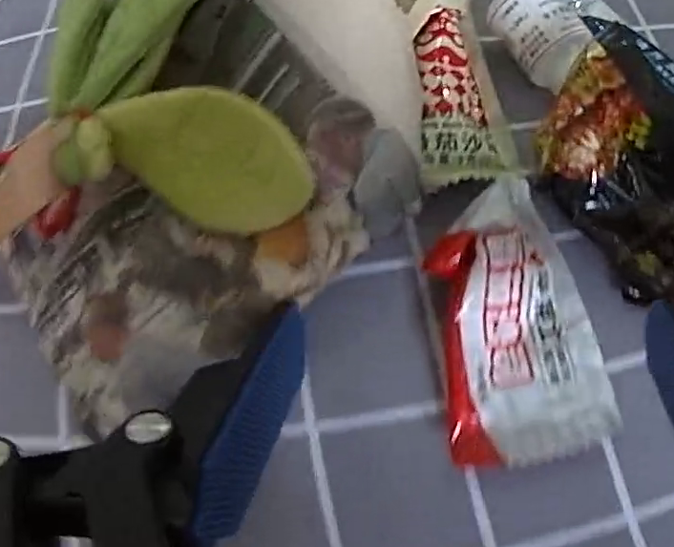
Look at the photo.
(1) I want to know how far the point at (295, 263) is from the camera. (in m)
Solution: Maybe 0.130 m.
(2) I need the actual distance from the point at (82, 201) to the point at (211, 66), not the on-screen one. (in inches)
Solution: Best guess: 1.9 in.
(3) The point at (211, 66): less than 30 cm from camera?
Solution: yes
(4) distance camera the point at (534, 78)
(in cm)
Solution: Its depth is about 16.3 cm.
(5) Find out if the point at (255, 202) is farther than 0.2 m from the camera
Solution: no
